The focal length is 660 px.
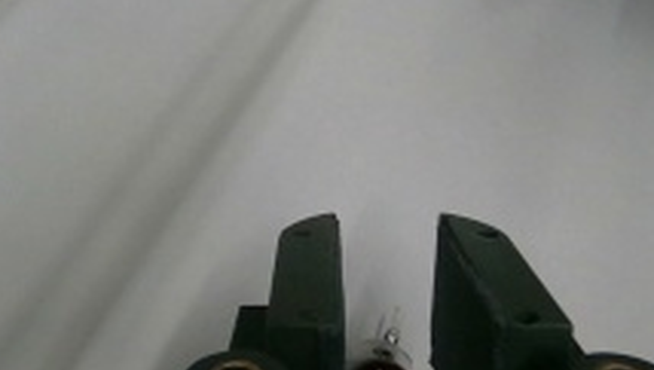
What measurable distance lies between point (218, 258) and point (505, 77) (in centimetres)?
8.9

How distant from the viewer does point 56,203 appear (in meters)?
0.134

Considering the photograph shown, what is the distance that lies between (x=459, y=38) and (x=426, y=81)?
2.0 centimetres

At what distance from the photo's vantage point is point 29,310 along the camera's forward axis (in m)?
0.120

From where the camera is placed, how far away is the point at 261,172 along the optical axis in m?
0.145

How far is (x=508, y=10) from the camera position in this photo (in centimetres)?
18.7

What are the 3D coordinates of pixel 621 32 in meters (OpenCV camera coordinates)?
(0.083, -0.043, 0.188)

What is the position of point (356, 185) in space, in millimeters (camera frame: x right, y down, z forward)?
(6, 0, 146)

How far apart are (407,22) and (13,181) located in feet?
0.343

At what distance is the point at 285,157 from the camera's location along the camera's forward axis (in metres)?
0.148

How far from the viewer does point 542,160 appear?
0.157 meters

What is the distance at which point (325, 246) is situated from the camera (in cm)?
9.1

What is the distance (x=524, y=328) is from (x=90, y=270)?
0.087 metres

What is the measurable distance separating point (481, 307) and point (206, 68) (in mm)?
104

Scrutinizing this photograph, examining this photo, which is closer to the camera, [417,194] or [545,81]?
[417,194]

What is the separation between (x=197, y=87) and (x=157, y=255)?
4.5cm

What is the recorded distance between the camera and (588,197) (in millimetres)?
152

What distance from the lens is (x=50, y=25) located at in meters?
0.162

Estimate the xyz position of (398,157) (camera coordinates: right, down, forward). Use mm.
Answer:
(16, -6, 152)

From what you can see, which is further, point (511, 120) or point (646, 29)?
point (646, 29)

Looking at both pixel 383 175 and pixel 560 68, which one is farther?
pixel 560 68
